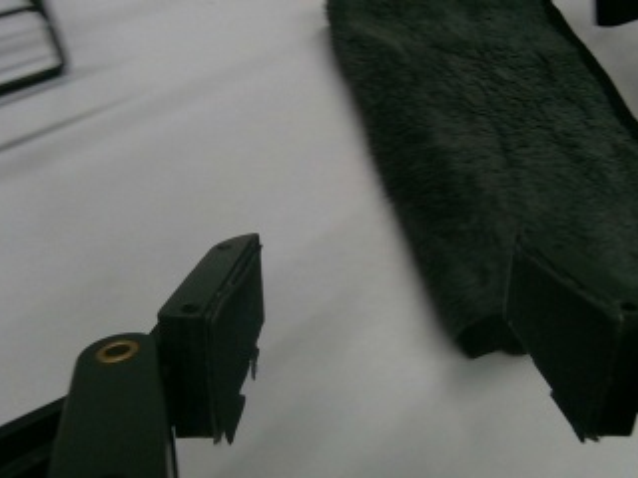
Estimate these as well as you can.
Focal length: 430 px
Estimate the camera's range to pixel (x=294, y=106).
(A) 452 millimeters (B) 140 millimeters (C) 306 millimeters (D) 207 millimeters
-> D
How distant is the fleece pouch @ (x=515, y=150) from pixel (x=318, y=255)?
(A) 157 millimeters (B) 104 millimeters
-> B
Which is farther away in this picture, the fleece pouch @ (x=515, y=150) or pixel (x=575, y=375)?
(A) pixel (x=575, y=375) (B) the fleece pouch @ (x=515, y=150)
-> B
pixel (x=278, y=351) or pixel (x=236, y=251) nearer to camera
(A) pixel (x=236, y=251) (B) pixel (x=278, y=351)
-> A
Pixel (x=318, y=255) — depth?
(A) 283 millimeters (B) 170 millimeters
-> B
What is the distance between the camera and pixel (x=192, y=459)?
(A) 129 millimeters (B) 259 millimeters
-> A
What is the depth value of pixel (x=503, y=80)?
(A) 216 millimeters (B) 415 millimeters
-> A
Not the pixel distance, the real one: how far is pixel (x=236, y=251) from pixel (x=192, y=459)?
(A) 282 millimeters (B) 75 millimeters (C) 39 millimeters (D) 146 millimeters
-> B
